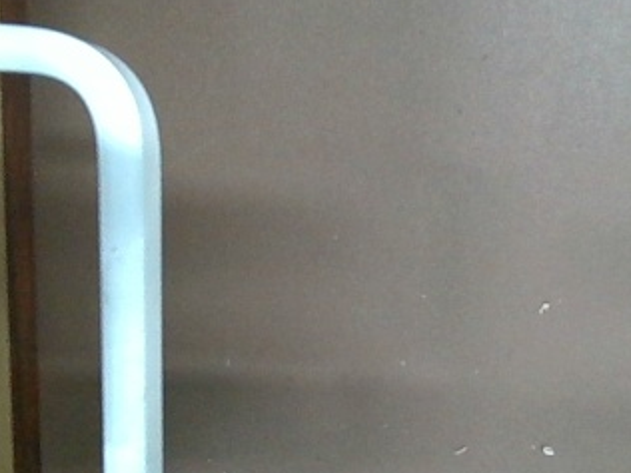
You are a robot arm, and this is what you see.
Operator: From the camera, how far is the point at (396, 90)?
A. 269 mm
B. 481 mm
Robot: A
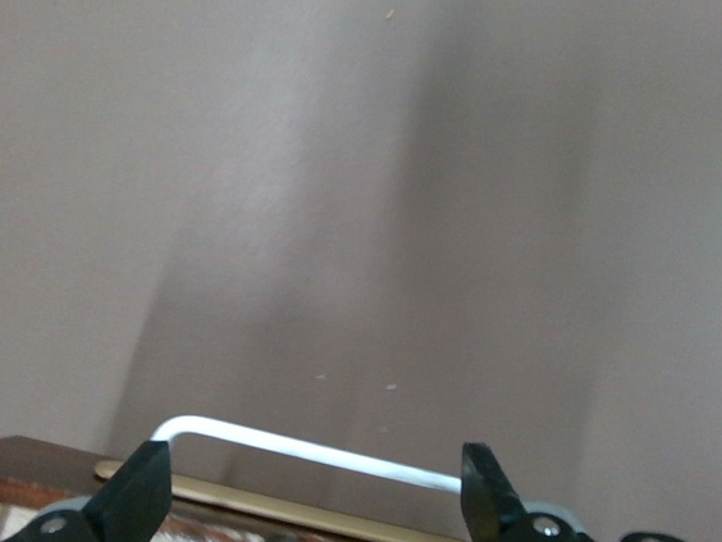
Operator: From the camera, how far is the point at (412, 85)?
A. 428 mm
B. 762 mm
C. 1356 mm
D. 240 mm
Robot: A
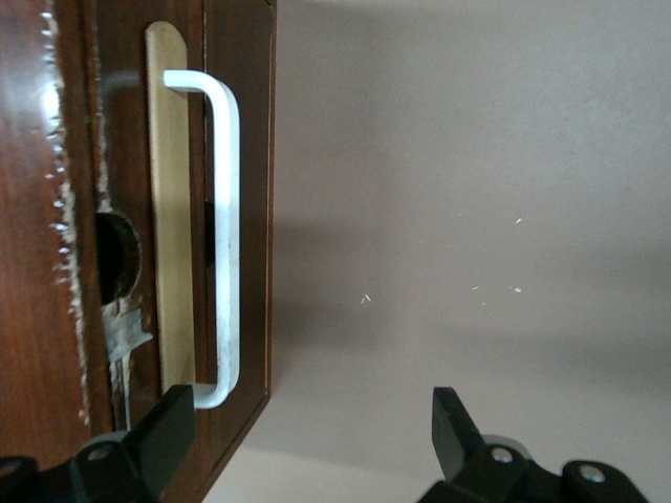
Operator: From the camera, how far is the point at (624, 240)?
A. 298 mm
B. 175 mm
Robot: A
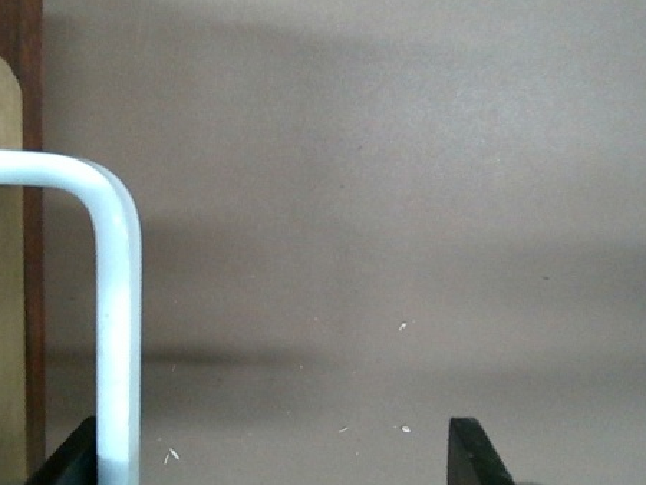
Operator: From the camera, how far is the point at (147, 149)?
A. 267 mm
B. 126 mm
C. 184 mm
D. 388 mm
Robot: A
